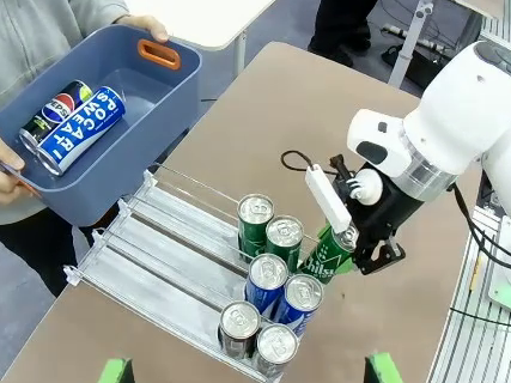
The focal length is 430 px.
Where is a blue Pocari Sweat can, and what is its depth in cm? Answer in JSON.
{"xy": [268, 272], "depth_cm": 55.8}
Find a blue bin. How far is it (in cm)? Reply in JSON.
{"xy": [154, 74], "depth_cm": 61.8}
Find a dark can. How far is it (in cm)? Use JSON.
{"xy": [77, 92], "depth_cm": 55.2}
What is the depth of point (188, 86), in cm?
52.9
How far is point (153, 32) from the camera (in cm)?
55.6
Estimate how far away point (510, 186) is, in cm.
38.5
